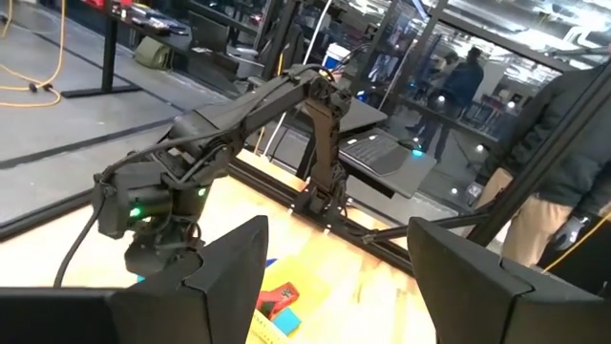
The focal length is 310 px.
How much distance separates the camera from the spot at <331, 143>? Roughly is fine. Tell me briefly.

Estimated at 0.61 meters.

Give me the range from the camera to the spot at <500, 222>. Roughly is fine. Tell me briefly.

The spot at <500, 222> sits about 0.66 meters away.

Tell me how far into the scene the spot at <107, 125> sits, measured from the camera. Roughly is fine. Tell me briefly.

Roughly 2.51 meters.

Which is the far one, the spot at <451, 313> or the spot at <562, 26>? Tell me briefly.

I think the spot at <562, 26>.

